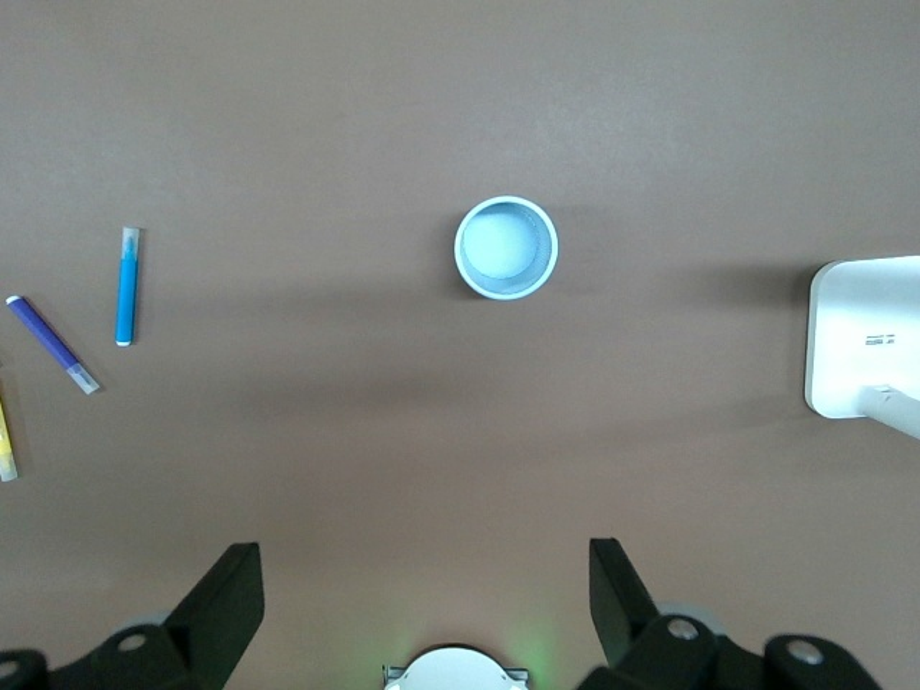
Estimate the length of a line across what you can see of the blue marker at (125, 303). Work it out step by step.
Real size ≈ 13.0 cm
Edges: (123, 346), (131, 228)
Size in the image = √((131 - 123)² + (346 - 228)²) = 118 px
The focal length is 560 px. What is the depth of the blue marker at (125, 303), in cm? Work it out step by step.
Depth = focal length · real size / size in the image = 560 · 13.0 / 118 = 61.7 cm
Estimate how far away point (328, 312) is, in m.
0.606
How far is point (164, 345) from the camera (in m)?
0.625
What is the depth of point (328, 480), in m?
0.657
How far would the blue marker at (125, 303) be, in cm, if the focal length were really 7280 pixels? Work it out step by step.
Depth = focal length · real size / size in the image = 7280 · 13.0 / 118 = 802.0 cm
